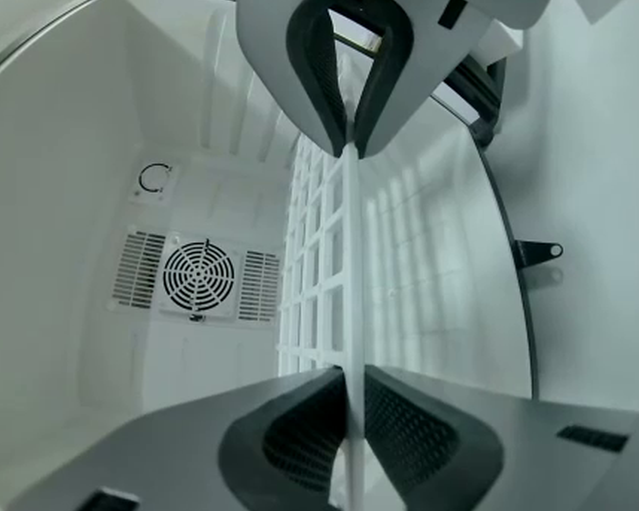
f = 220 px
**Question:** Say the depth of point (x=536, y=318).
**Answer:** 16.7 centimetres

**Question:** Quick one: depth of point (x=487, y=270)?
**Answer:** 19.0 centimetres

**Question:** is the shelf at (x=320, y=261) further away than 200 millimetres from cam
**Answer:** no

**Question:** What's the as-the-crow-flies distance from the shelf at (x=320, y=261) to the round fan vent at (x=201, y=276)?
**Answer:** 18.0 centimetres

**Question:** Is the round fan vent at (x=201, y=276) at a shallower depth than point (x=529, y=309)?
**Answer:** no

